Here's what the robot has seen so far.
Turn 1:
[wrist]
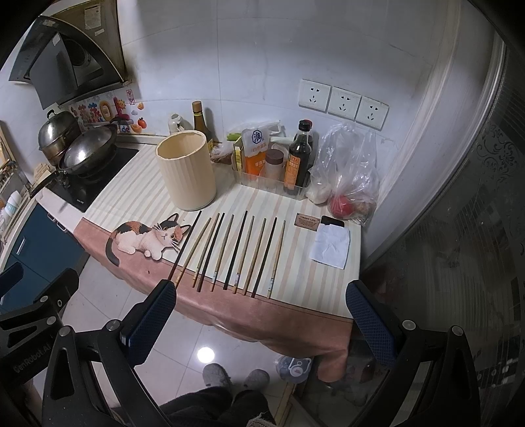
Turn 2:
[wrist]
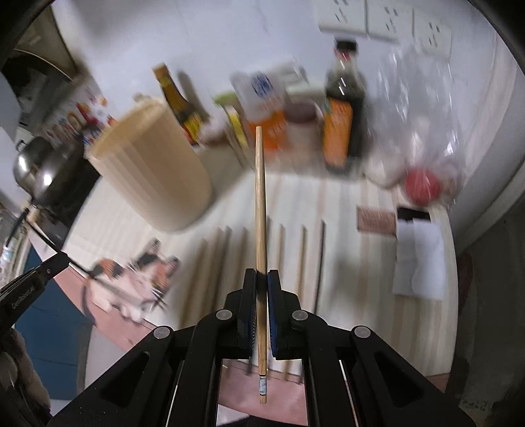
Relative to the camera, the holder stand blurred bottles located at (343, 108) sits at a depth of 24.0 centimeters.
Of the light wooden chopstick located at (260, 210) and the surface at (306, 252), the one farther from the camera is the surface at (306, 252).
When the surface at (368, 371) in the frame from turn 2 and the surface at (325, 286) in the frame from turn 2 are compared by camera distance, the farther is the surface at (325, 286) in the frame from turn 2.
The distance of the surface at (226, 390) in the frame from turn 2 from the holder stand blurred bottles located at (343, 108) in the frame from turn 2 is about 42.7 centimeters.
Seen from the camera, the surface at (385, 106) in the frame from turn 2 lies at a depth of 20.3 centimeters.
